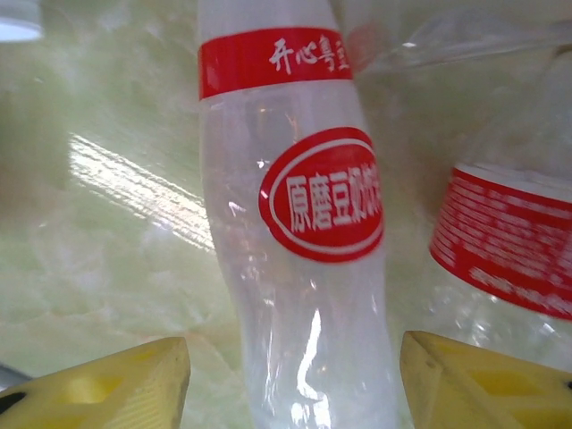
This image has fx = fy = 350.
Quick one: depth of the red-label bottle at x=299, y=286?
The camera sees the red-label bottle at x=299, y=286 at a depth of 3.6 inches.

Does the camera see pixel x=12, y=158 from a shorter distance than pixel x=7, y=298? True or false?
true

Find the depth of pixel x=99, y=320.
The estimated depth of pixel x=99, y=320 from the camera is 6.6 inches.

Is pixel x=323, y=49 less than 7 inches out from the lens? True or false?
true

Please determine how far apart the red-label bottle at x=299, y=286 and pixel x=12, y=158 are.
The red-label bottle at x=299, y=286 and pixel x=12, y=158 are 5.3 inches apart.

